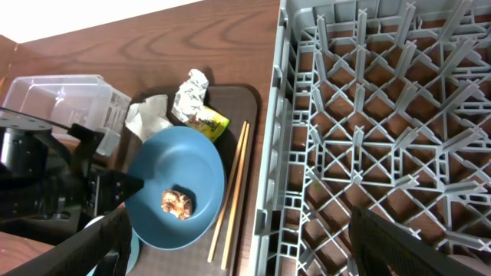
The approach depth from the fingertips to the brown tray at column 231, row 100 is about 379 millimetres.
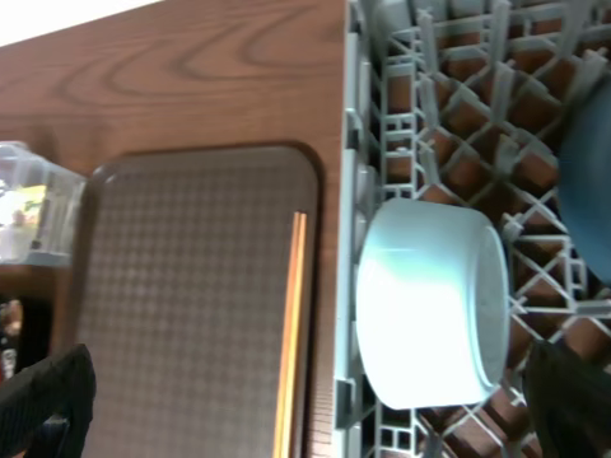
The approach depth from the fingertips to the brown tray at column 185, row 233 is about 330 millimetres.
